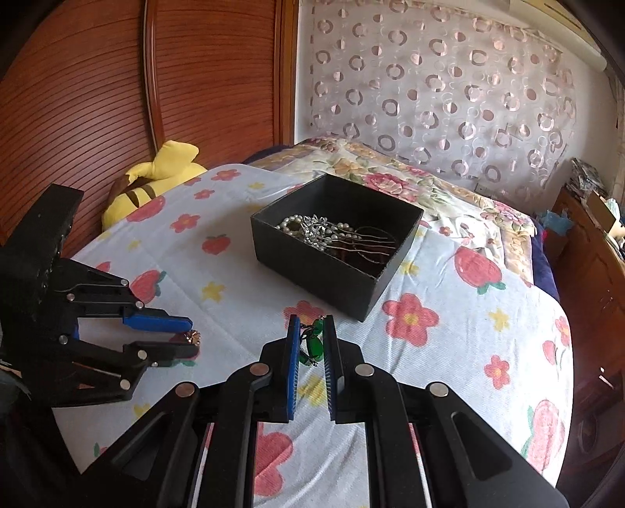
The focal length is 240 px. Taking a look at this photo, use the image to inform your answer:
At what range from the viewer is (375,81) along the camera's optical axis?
1.486 meters

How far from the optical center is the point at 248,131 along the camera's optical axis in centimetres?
104.3

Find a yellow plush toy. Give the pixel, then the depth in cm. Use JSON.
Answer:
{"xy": [156, 176], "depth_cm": 57.5}

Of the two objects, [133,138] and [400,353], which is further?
[133,138]

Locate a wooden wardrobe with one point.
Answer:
(117, 98)

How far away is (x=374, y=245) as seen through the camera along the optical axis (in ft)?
0.850

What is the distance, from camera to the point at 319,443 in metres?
0.130

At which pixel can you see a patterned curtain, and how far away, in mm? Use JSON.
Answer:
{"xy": [450, 98], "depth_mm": 1261}

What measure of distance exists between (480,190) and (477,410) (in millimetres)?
2030

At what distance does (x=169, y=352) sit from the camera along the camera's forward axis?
0.148m

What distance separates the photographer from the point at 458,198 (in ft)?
3.241

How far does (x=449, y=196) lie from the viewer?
98.6 cm

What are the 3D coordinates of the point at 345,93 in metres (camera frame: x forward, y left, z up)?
(1.676, -0.289, 1.461)

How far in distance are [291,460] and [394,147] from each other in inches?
83.49

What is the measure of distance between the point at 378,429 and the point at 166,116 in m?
0.987

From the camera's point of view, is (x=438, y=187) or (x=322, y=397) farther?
(x=438, y=187)

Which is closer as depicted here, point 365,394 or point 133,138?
point 365,394

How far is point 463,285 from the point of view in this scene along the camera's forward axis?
9.26 inches

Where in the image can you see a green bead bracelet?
(314, 346)

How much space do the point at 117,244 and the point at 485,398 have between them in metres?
0.477

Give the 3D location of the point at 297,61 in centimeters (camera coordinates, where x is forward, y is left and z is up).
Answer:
(163.7, 13.2, 185.6)
